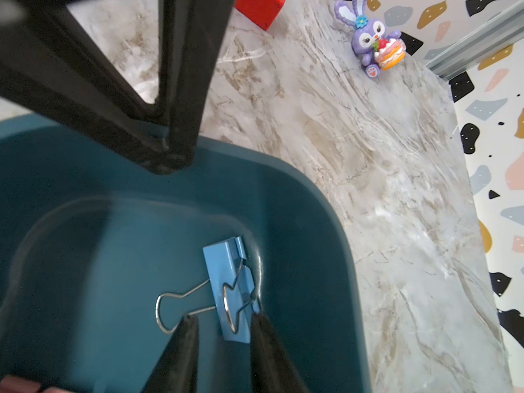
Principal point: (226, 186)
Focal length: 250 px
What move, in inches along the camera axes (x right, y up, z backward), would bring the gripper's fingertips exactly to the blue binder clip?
(0.1, 0.0, -1.8)
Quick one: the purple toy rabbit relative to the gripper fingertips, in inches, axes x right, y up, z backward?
(6.5, 8.6, -7.3)
